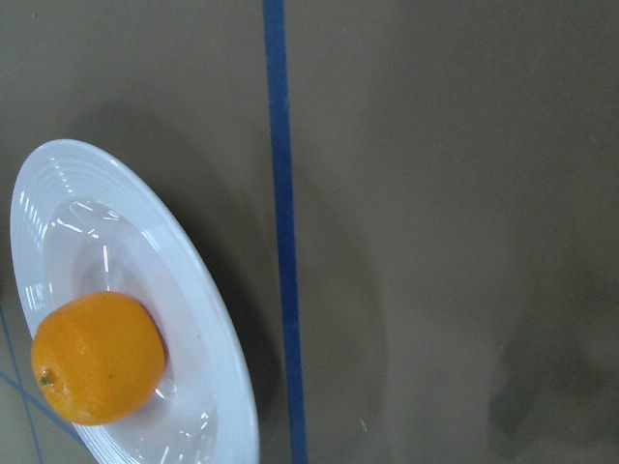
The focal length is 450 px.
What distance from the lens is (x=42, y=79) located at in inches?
11.25

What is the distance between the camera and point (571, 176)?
0.397 feet

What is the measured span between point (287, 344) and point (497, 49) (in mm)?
146

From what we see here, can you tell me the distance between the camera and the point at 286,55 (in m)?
0.167

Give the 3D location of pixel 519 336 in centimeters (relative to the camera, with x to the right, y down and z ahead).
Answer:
(6.6, 3.4, 14.1)

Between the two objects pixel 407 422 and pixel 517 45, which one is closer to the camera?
pixel 517 45

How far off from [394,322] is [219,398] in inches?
3.36

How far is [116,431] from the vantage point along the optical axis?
0.928 ft

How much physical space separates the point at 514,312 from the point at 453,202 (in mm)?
39

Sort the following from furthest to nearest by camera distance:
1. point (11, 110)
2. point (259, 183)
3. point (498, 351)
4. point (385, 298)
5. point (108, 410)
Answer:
point (11, 110) → point (108, 410) → point (259, 183) → point (385, 298) → point (498, 351)

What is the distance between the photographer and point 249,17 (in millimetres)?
173

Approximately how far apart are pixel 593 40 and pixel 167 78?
0.564 feet

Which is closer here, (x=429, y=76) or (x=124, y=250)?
(x=429, y=76)

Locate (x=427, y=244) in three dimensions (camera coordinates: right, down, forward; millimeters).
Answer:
(40, 5, 152)

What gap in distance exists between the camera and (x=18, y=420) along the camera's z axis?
0.535 meters

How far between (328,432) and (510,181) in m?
0.141

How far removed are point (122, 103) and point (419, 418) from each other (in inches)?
8.29

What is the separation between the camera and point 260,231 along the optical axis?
199 mm

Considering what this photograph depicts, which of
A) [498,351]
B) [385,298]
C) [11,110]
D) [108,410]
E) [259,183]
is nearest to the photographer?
[498,351]

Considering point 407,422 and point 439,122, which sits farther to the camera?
point 407,422

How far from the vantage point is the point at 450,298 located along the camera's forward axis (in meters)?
0.152

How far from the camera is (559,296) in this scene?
13.1cm

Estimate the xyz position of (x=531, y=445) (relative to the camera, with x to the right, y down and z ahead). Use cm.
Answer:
(7.4, 7.1, 14.7)
